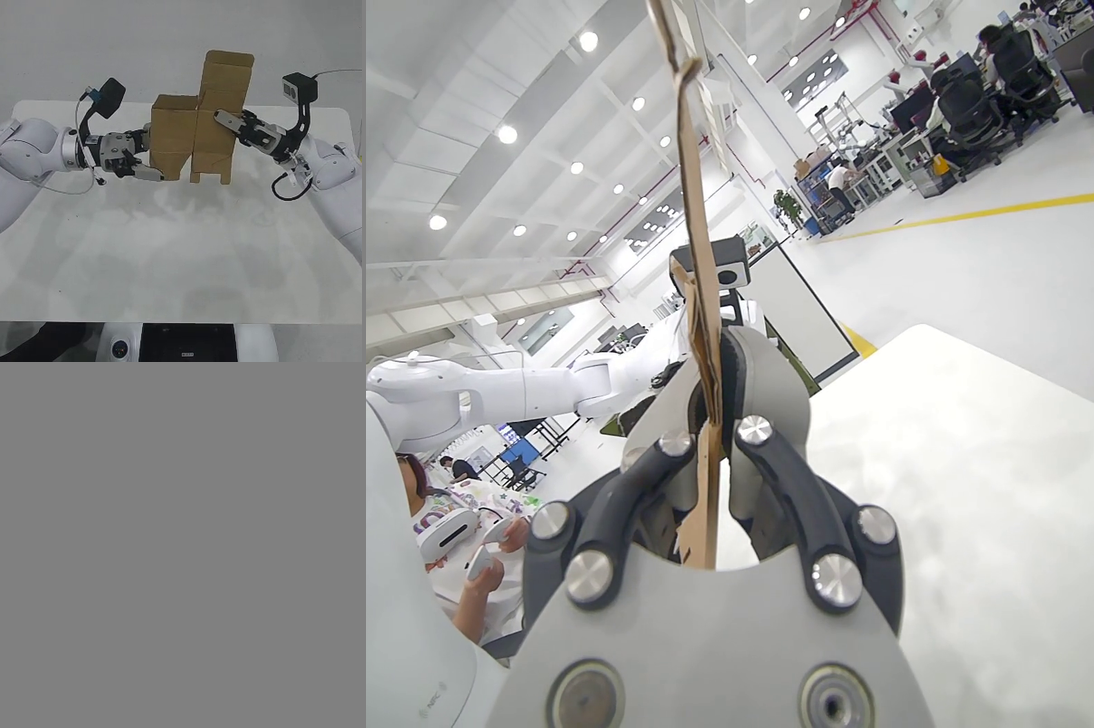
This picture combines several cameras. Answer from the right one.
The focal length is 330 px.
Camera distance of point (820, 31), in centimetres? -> Approximately 533 cm.
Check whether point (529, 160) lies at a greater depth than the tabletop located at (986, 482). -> yes
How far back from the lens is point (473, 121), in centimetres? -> The camera is 367 cm from point (473, 121).
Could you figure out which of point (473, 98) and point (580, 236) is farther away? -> Point (580, 236), it's more distant.
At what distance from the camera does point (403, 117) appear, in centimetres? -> Looks like 316 cm.
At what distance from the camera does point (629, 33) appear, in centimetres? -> Its depth is about 379 cm.
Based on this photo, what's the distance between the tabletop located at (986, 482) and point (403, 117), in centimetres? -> They're about 566 cm apart.
